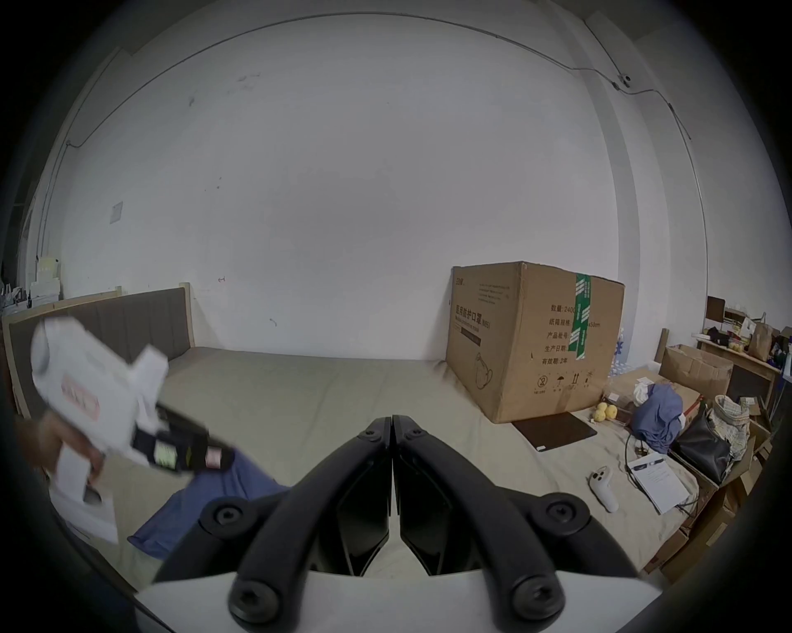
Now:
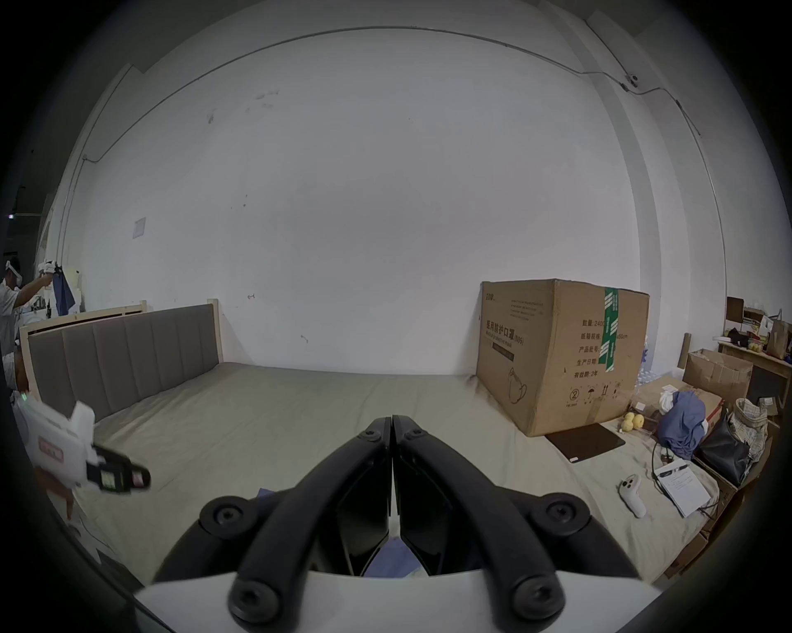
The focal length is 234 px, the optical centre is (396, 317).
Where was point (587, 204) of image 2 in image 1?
[566, 194]
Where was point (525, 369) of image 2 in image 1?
[491, 354]
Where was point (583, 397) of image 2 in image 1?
[551, 384]
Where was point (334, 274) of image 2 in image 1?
[303, 256]
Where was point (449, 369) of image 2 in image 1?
[418, 354]
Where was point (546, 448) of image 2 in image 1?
[513, 436]
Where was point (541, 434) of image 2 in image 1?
[508, 421]
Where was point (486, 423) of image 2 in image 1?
[451, 407]
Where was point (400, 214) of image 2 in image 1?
[372, 197]
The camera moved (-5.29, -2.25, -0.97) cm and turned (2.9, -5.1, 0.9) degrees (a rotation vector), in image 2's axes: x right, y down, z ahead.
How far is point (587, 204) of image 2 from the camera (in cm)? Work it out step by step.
In image 1: (566, 194)
Lens distortion: too large to triangulate
Depth ≈ 106.3 cm
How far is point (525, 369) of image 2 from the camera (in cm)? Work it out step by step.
In image 1: (491, 354)
Lens distortion: too large to triangulate
Depth ≈ 69.0 cm
